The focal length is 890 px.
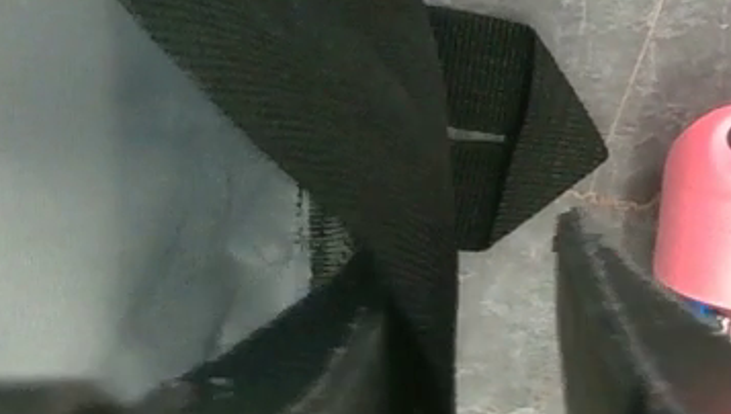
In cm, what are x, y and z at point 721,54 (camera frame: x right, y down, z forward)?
(8.7, -3.7, 20.3)

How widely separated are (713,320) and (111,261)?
0.125 meters

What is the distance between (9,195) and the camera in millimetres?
175

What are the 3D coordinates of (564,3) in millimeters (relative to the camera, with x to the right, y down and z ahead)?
(45, -46, 194)

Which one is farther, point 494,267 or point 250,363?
point 494,267

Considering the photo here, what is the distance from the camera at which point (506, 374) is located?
22.2 cm

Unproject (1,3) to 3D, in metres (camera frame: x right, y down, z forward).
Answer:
(-0.063, -0.036, 0.162)

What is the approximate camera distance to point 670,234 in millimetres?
192

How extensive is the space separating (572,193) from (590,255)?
0.098 meters

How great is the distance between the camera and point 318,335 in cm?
9.4

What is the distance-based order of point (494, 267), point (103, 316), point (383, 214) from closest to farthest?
point (383, 214) → point (103, 316) → point (494, 267)

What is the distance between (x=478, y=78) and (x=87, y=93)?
3.03 inches

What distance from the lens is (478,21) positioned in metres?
0.187

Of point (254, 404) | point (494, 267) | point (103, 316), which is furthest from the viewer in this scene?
point (494, 267)

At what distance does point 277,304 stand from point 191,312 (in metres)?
0.017

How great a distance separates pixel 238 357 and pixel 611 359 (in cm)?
3.6

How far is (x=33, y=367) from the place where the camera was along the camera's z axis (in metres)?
0.187

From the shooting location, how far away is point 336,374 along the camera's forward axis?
0.271 ft

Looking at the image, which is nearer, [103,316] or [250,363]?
[250,363]

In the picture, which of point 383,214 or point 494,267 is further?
point 494,267

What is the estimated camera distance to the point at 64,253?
0.591 feet

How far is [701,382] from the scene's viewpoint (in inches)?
2.93

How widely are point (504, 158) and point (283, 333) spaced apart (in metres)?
0.107
